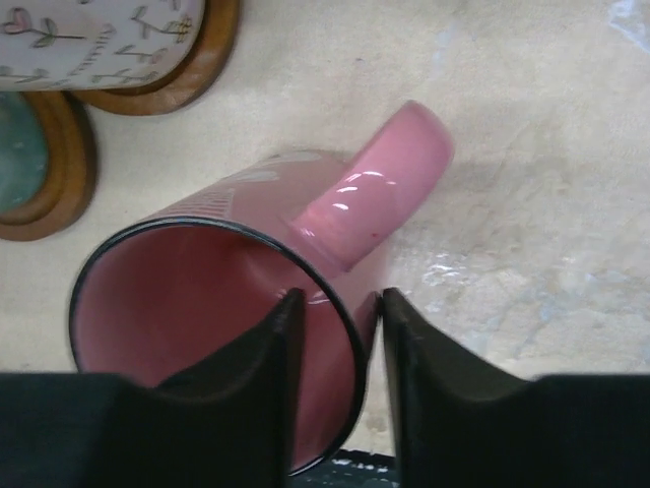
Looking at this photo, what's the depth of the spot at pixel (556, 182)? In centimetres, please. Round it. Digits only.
20
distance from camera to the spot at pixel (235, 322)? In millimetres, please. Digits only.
192
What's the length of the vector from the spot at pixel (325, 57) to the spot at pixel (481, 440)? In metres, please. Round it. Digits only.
0.19
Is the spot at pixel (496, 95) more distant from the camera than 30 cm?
nope
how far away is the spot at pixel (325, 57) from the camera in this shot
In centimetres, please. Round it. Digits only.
20
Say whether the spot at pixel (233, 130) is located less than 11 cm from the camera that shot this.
nope
